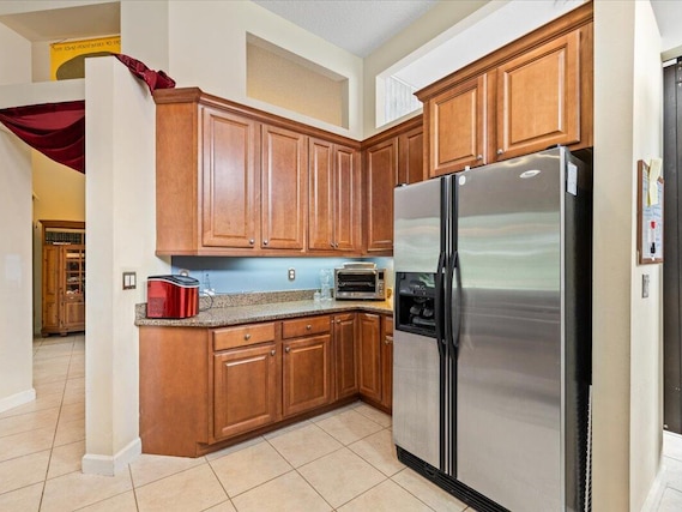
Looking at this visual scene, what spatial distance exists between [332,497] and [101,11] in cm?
385

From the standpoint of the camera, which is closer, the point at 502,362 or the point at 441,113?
the point at 502,362

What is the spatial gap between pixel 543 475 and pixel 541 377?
418 mm

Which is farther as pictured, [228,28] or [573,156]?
[228,28]

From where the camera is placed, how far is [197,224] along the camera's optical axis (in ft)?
7.72

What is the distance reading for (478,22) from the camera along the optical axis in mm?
2817

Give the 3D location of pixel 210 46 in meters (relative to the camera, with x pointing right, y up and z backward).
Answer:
(-1.09, 1.74, -2.78)

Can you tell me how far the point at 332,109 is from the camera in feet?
13.3

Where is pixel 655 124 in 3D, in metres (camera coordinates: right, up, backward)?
(1.67, 0.70, -1.84)

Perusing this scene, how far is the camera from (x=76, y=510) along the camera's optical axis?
1.69 m

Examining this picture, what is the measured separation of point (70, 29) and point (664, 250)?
4749 mm

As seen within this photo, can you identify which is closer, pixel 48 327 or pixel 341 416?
pixel 341 416

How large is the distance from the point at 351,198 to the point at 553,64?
75.9 inches

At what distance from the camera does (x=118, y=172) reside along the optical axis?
202 cm

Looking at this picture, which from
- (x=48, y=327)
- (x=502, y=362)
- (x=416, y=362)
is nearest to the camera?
(x=502, y=362)

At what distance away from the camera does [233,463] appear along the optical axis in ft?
6.97

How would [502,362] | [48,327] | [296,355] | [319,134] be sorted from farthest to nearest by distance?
[48,327] → [319,134] → [296,355] → [502,362]

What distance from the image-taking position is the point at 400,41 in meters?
3.41

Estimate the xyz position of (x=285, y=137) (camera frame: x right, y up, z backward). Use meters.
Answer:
(-0.47, 1.01, -2.86)

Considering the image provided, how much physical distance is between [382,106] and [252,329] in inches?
108

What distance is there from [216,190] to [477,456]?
231 cm

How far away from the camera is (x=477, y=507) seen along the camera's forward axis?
1745mm

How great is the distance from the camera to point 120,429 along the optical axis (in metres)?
2.02
